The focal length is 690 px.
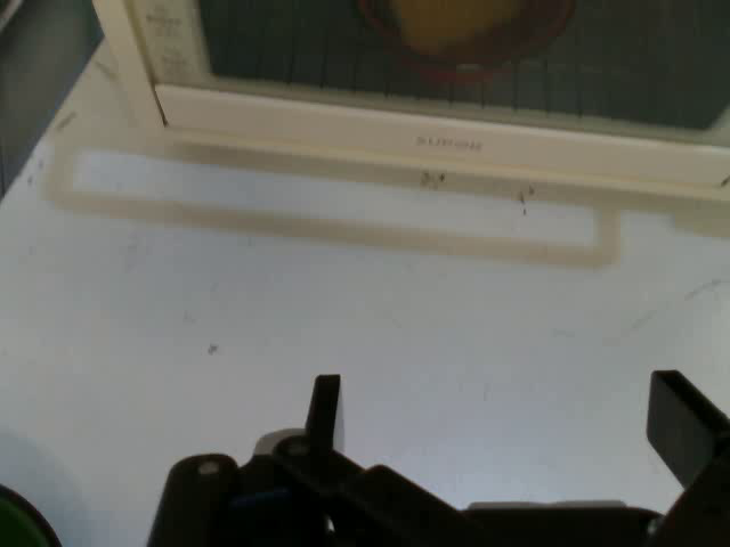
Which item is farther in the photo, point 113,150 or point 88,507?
point 113,150

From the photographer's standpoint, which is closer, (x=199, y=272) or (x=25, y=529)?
(x=25, y=529)

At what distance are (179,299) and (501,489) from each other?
0.800ft

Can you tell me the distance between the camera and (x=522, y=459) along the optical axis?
1.442 feet

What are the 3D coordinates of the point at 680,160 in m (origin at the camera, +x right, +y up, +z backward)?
(0.207, 0.074, -0.459)

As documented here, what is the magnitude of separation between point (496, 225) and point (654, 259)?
0.117 meters

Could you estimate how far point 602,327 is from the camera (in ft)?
1.589

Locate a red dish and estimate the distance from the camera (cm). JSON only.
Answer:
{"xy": [469, 33], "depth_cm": 40.6}

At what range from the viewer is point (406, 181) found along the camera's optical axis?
52.3 centimetres

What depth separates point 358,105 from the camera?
446 millimetres

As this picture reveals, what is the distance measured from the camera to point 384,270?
0.491m

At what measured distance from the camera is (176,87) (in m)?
0.444

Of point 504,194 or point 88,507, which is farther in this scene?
point 504,194

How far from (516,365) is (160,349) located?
9.33 inches

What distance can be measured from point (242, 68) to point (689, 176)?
305 millimetres

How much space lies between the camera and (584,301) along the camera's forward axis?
1.614 feet

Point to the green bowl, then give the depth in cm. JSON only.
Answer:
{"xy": [17, 522], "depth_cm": 38.4}

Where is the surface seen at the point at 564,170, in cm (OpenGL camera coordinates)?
(13.6, 7.1, -47.7)

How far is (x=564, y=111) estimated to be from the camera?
0.440 meters
